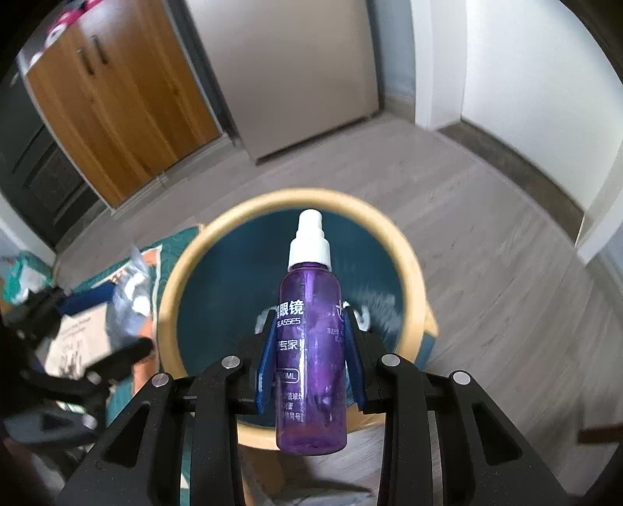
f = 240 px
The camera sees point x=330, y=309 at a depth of 4 in.
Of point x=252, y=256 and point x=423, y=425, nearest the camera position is point x=423, y=425.
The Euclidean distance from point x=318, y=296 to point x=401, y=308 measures 4 in.
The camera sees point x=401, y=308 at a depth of 7 in.
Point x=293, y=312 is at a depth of 4 in.
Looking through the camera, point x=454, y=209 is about 21 in away.
